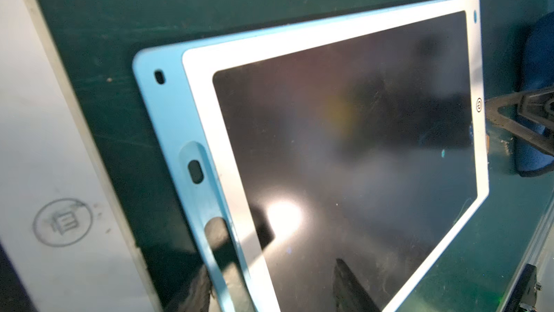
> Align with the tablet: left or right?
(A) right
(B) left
A
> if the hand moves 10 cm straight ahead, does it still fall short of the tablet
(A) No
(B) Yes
A
